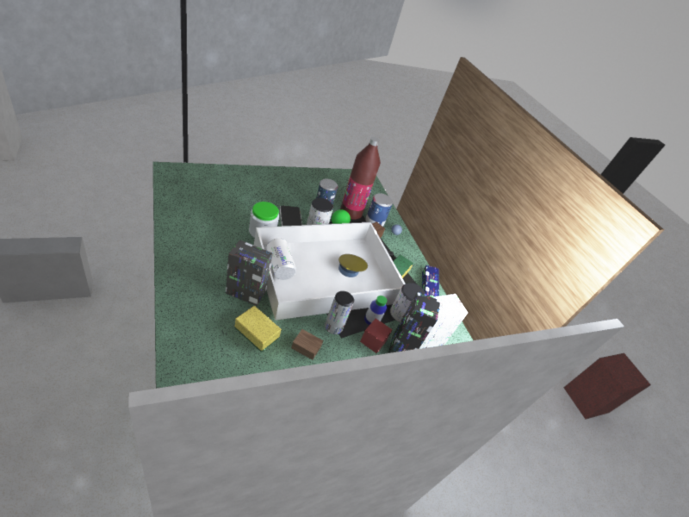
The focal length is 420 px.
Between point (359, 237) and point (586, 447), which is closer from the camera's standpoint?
point (359, 237)

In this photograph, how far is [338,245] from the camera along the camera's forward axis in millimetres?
1439

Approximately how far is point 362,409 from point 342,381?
145mm

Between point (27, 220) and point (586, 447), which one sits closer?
point (586, 447)

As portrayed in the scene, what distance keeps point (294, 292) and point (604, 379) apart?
1.845 meters

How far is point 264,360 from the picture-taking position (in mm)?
1063

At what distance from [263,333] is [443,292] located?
638 millimetres

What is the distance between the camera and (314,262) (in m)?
1.351

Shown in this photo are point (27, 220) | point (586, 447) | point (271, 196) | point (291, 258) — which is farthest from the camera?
point (27, 220)

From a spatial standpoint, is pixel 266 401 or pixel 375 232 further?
pixel 375 232

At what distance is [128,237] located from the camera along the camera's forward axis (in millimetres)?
2404

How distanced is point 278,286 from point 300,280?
0.073 metres

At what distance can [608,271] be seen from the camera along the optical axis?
3.588 feet

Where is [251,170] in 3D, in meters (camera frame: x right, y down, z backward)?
(-0.364, -0.343, -1.627)

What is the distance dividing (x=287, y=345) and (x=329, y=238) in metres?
0.454

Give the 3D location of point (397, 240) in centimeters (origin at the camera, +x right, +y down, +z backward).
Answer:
(19.5, -6.5, -154.1)

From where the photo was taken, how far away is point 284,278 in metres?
1.257

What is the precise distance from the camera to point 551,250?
1.254 metres

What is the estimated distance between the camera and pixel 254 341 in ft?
3.519

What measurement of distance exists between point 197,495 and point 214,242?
71.7cm

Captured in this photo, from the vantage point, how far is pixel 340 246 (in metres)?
1.435

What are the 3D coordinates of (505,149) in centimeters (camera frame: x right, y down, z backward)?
(54.2, -36.6, -140.4)

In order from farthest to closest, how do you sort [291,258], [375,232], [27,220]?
[27,220] → [375,232] → [291,258]
